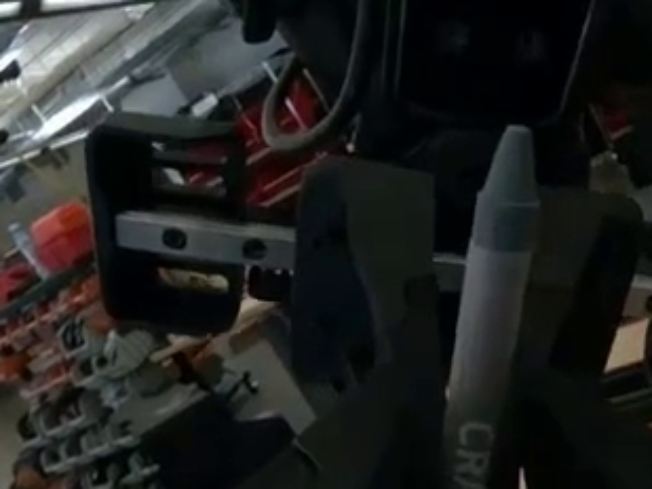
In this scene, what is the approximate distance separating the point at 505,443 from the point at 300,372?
7.8 centimetres

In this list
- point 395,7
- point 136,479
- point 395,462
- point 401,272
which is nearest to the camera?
point 395,462

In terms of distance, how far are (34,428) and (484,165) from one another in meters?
3.39

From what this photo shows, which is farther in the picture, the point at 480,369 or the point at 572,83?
the point at 572,83

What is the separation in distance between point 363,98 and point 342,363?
7.7 cm

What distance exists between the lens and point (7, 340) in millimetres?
3080

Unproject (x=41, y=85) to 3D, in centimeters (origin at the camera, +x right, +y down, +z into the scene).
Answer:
(-200.9, -113.3, 523.1)

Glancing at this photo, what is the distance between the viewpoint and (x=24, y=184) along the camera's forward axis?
217.07 inches

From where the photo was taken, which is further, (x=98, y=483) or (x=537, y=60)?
(x=98, y=483)

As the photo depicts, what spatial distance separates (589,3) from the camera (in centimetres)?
14.5

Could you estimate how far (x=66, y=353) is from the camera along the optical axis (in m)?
2.86

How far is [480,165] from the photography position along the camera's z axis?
15.8 cm

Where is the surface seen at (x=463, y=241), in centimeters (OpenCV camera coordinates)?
(3.3, -0.1, 16.1)

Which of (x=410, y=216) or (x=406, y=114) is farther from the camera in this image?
(x=406, y=114)

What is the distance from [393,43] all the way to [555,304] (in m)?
0.07

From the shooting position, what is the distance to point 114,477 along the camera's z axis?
3031 millimetres

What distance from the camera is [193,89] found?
517.7cm

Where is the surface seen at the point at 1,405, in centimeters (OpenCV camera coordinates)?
(-249.7, 126.2, 558.1)

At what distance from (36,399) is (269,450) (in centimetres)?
133.0

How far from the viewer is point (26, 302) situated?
114.58 inches

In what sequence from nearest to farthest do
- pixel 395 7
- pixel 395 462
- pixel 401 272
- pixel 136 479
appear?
pixel 395 462, pixel 401 272, pixel 395 7, pixel 136 479

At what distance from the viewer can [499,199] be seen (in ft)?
0.26
